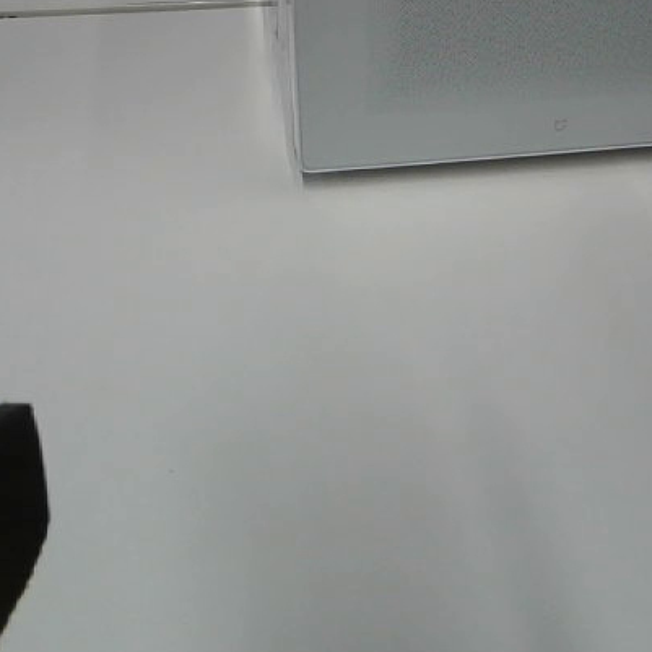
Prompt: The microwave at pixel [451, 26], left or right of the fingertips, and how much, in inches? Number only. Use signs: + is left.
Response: -1.9

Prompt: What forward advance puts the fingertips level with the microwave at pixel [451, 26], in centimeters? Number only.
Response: 34.3

